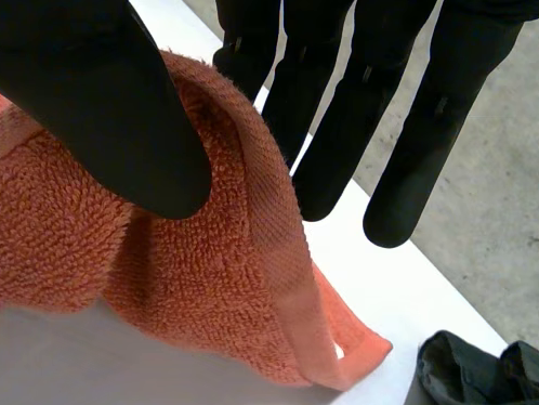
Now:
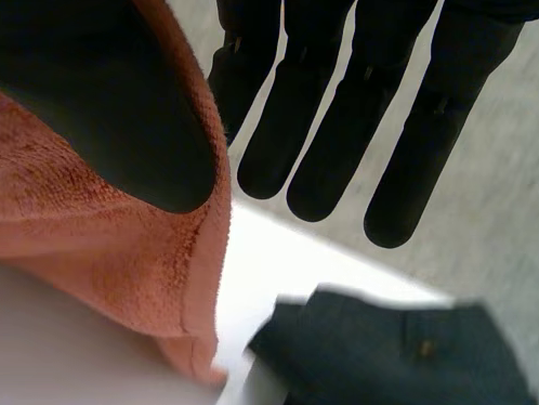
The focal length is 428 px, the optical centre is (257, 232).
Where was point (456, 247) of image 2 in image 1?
out of view
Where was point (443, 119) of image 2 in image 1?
on the gripper
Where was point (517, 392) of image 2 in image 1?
out of view
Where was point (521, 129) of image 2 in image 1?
out of view
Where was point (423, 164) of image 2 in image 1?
on the gripper
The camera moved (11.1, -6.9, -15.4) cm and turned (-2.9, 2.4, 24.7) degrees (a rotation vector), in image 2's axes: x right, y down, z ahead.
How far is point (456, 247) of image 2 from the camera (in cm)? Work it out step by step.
Match in image 1: out of view, so can't triangulate
Estimated depth ~ 62.3 cm
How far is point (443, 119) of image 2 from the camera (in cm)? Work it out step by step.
Match in image 1: it moves with the camera, so can't triangulate
Estimated depth ~ 11.6 cm
